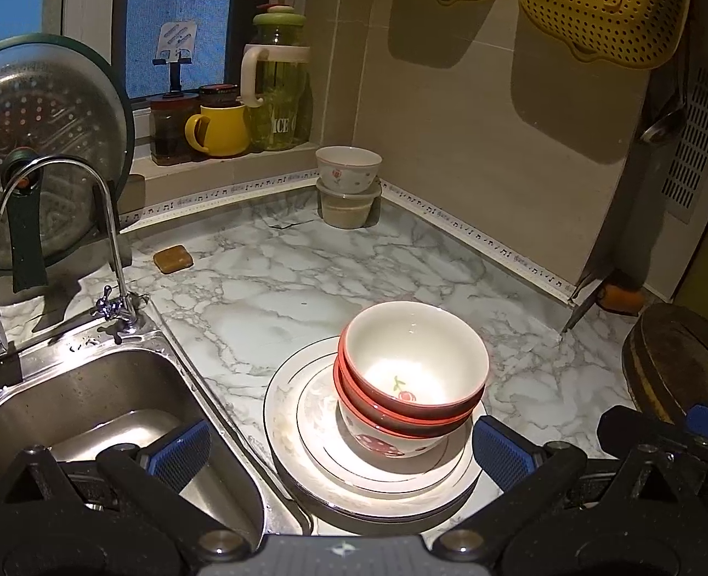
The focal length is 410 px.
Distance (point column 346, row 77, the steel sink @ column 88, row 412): 69 centimeters
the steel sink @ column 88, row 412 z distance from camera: 45 centimeters
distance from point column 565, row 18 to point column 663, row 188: 38 centimeters
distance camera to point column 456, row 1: 50 centimeters
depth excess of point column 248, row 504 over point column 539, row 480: 30 centimeters
